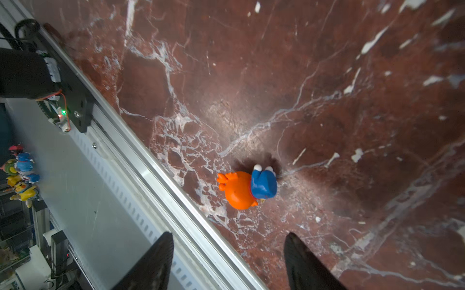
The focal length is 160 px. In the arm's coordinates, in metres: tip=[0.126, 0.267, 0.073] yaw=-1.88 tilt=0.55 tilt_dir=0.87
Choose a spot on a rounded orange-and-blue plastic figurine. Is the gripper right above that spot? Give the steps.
Rounded orange-and-blue plastic figurine: pixel (244, 187)
Going straight down, the gripper lands at: (251, 200)
Offset right in the image ≈ -0.006 m
Offset up in the image ≈ 0.009 m
Image right, in the arm's axes = (cos(yaw), sin(yaw)) = (cos(-1.88), sin(-1.88)) = (-0.304, -0.953)
Image up, in the arm's axes = (-sin(yaw), cos(yaw)) = (0.953, -0.304)
Move = offset right · image right + offset up · image up = -0.006 · (-0.304, -0.953) + 0.009 · (0.953, -0.304) = (0.010, 0.003) m
Target = tip + move = (0.126, 0.267) + (0.010, 0.003) = (0.136, 0.270) m
Distance to move = √(0.010² + 0.003²) = 0.010 m
Lined up (within 0.02 m)? 0.010 < 0.02, so yes
